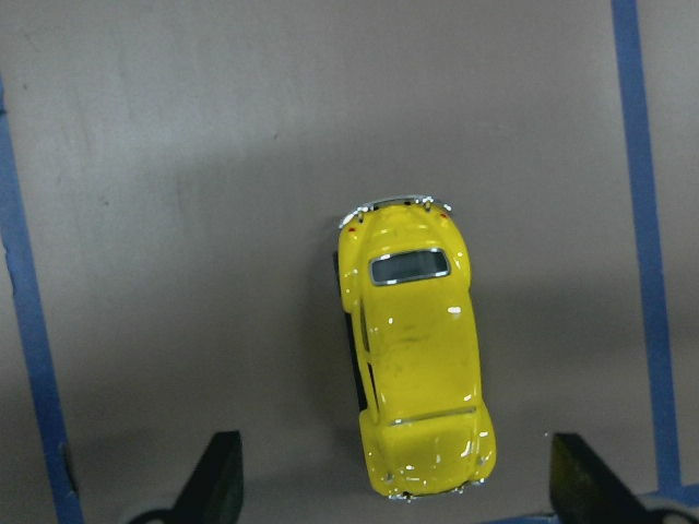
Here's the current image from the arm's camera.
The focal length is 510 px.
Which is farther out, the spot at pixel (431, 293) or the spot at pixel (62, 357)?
The spot at pixel (62, 357).

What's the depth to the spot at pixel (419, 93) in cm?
19.1 centimeters.

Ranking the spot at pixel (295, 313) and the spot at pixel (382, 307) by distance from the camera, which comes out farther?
The spot at pixel (295, 313).

